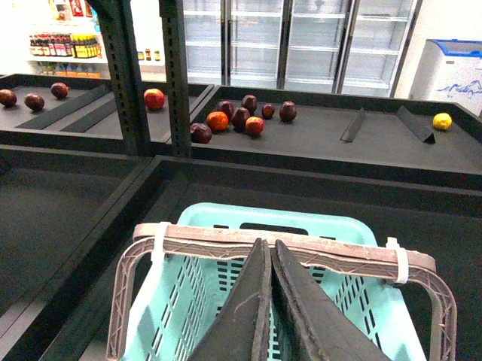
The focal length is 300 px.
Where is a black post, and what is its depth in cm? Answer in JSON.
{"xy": [171, 11], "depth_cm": 66.7}
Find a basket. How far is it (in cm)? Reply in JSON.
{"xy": [184, 289], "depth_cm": 41.6}
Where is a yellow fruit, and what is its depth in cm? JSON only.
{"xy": [442, 120], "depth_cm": 131.2}
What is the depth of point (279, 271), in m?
0.082
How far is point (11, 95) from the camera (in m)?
1.431
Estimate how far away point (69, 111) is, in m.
1.414
